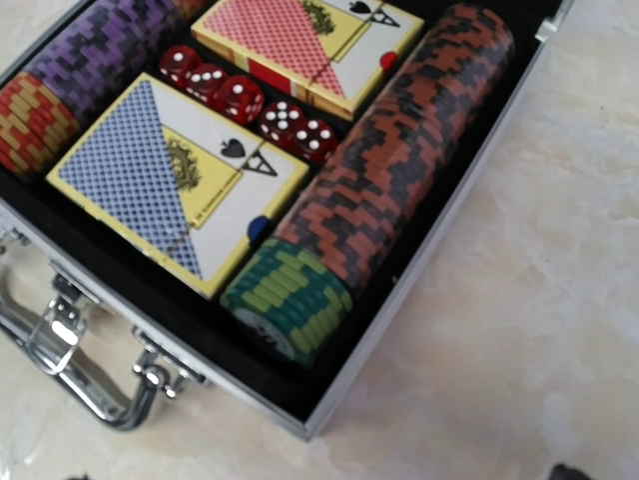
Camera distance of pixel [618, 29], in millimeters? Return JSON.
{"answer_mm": 264}
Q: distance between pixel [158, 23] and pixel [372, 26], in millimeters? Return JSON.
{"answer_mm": 99}
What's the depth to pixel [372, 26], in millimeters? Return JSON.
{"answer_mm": 224}
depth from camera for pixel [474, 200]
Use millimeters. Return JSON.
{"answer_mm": 222}
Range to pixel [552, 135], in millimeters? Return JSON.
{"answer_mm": 235}
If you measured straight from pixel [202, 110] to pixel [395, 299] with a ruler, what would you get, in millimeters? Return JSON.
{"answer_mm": 112}
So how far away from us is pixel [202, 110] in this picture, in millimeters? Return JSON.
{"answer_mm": 208}
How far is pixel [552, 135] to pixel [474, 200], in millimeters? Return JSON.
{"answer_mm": 58}
